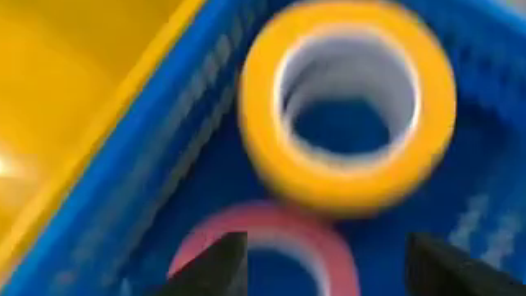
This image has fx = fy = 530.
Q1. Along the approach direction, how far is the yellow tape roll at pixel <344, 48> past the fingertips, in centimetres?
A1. 6.1 cm

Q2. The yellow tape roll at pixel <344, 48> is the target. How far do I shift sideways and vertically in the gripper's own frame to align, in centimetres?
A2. 0.7 cm to the right, 3.2 cm up

